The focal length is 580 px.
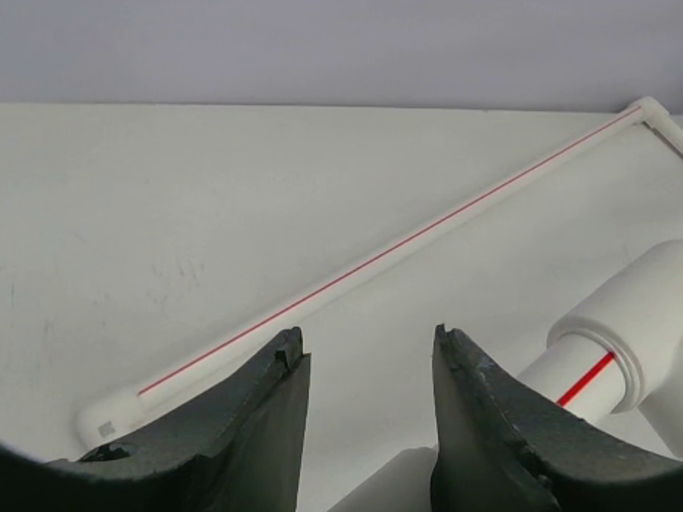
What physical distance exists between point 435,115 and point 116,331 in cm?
44.6

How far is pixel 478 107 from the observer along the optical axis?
746 millimetres

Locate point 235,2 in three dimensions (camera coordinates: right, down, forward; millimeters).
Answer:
(-101, -243, 570)

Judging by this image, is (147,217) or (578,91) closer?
(147,217)

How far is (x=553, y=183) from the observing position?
70.8 cm

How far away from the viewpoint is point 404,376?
1.800 ft

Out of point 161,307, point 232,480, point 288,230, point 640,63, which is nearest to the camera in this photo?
point 232,480

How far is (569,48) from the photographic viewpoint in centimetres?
68.2

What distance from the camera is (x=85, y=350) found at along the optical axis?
19.92 inches

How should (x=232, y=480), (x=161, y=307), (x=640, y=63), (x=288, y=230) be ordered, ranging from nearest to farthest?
1. (x=232, y=480)
2. (x=161, y=307)
3. (x=288, y=230)
4. (x=640, y=63)

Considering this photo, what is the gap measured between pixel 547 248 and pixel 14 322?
1.769 feet

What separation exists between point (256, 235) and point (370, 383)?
187 millimetres

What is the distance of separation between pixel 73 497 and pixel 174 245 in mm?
547

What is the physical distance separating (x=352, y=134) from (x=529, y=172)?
0.717 feet

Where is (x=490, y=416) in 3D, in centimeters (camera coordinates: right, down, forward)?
(2.3, 2.4, 8.6)

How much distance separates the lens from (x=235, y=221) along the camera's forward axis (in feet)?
1.96

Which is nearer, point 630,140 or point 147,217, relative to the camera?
point 147,217

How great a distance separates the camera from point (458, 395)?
105 millimetres

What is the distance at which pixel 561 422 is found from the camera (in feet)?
0.27

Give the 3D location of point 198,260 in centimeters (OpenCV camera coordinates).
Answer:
(-13.7, 0.5, 56.8)

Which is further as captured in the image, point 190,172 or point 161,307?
point 190,172

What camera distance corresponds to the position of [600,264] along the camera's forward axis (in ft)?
2.16
